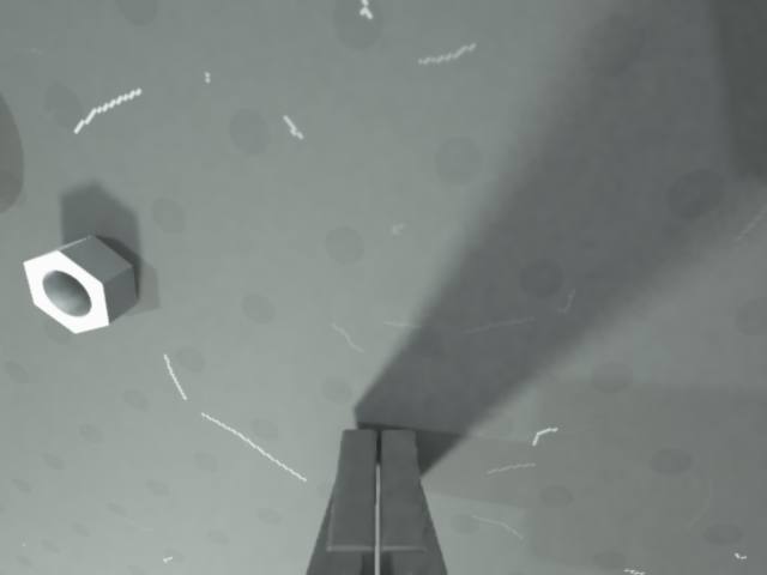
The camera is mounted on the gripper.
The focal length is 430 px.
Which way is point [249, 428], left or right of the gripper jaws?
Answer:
Left, judging by the image.
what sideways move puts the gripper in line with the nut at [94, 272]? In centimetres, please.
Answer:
Maybe 6.3cm to the left.
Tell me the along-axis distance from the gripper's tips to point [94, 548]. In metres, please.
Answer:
Roughly 0.038m ahead of the tips.
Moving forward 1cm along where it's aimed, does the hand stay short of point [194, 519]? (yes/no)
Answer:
yes
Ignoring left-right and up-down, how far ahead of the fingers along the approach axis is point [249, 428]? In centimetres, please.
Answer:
1.0cm forward.
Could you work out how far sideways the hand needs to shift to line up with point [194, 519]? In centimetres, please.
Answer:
About 6.6cm to the left.
